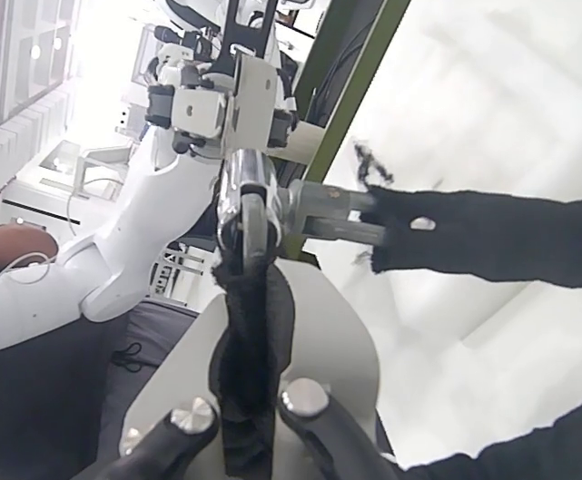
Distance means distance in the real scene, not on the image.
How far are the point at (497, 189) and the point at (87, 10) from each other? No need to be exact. approx. 7274 mm
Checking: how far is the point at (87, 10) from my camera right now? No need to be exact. approx. 6147 mm
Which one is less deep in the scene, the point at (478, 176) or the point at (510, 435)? the point at (510, 435)
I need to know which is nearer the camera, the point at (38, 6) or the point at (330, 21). the point at (330, 21)
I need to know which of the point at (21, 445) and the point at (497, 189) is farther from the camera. the point at (21, 445)
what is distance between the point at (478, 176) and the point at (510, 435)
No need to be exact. approx. 172 mm
